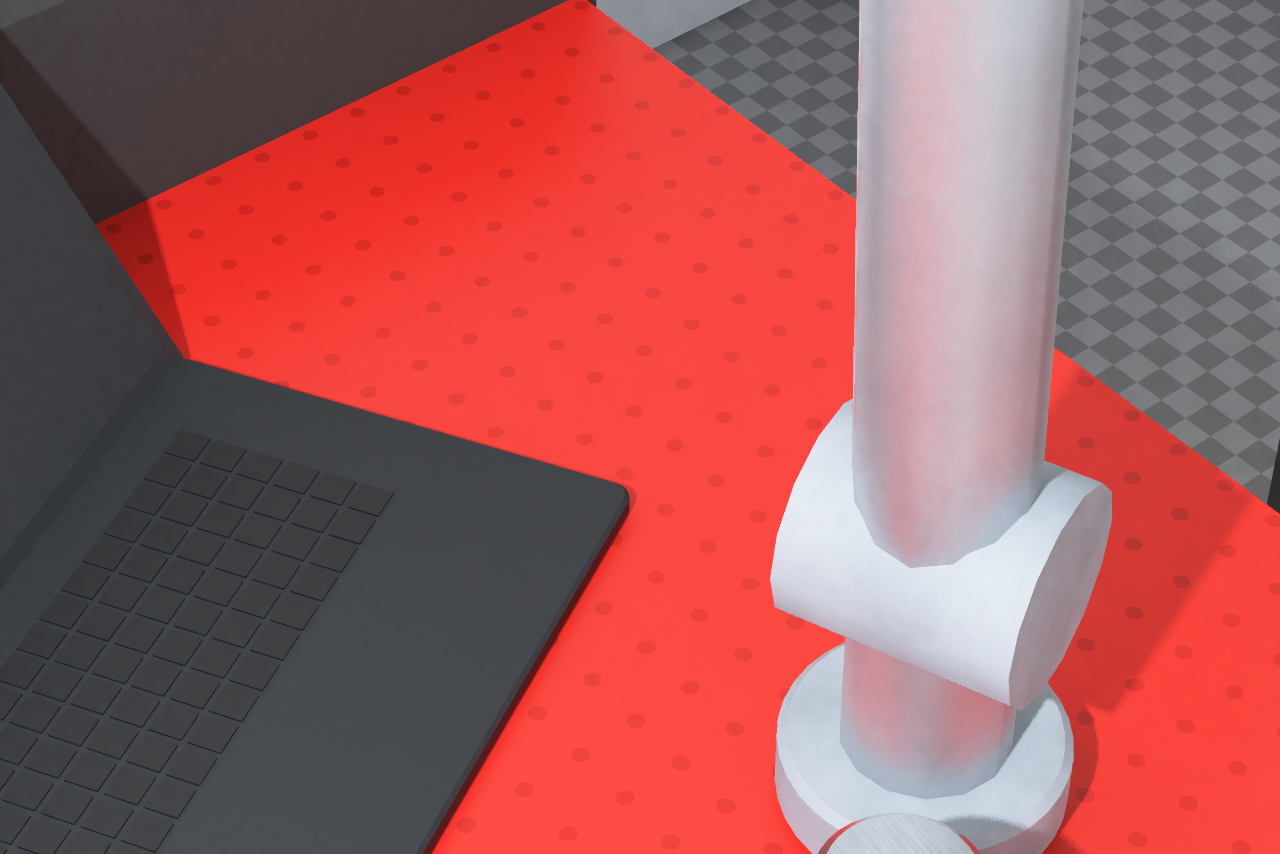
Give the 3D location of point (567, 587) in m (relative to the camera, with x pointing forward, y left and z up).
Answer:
(1.363, 0.032, -0.072)

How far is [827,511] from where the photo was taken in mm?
1166

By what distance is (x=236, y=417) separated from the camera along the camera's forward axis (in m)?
1.444

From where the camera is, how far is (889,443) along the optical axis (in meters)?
1.112

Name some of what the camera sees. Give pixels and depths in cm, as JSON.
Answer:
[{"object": "laptop", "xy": [243, 579], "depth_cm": 136.8}]

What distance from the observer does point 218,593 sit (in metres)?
1.360

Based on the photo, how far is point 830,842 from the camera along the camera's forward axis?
3.680 ft

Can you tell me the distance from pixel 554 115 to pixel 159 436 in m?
0.315

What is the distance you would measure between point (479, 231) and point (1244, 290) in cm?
152.5

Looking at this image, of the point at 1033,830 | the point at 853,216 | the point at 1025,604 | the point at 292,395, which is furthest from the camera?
the point at 853,216

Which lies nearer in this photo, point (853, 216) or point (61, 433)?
point (61, 433)

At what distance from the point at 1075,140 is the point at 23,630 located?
1932 mm

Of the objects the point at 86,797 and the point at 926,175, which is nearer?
the point at 926,175

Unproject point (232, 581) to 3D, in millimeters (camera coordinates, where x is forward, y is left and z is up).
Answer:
(1365, 182, -69)

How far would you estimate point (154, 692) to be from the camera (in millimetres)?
1318

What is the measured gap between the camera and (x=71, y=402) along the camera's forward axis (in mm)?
1412

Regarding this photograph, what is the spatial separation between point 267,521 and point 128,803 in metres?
0.169

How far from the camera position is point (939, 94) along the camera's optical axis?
97.9 cm
